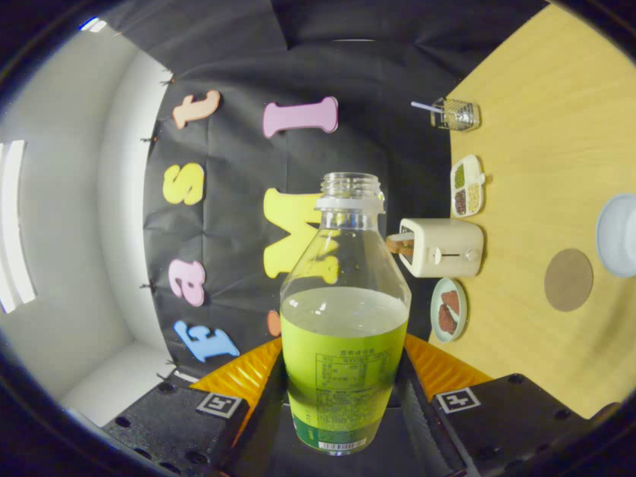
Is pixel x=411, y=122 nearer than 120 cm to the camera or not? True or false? True.
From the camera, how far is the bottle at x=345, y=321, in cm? 9
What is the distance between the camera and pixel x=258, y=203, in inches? 31
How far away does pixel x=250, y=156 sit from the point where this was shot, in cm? 77
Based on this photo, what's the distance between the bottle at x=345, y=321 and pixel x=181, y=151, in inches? 40
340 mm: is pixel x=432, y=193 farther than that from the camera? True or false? True.
